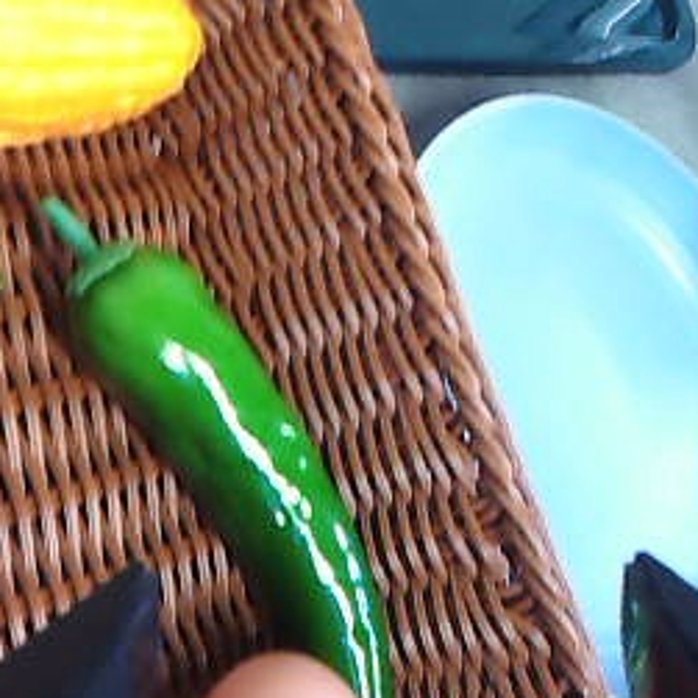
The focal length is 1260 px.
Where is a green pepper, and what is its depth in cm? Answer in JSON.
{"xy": [154, 332], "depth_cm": 27.9}
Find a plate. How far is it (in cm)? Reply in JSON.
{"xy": [610, 282], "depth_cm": 45.8}
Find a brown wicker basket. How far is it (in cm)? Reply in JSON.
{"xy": [276, 176], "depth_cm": 32.5}
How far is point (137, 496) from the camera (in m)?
0.296
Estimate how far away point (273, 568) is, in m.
0.293
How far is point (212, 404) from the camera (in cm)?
28.4
